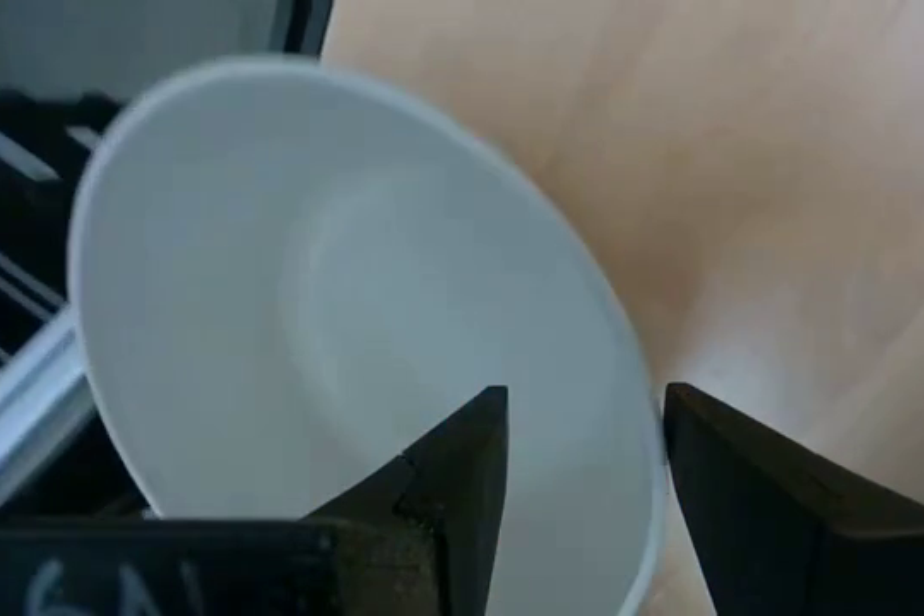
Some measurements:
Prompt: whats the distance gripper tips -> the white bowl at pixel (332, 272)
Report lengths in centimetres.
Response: Roughly 13.2 centimetres.

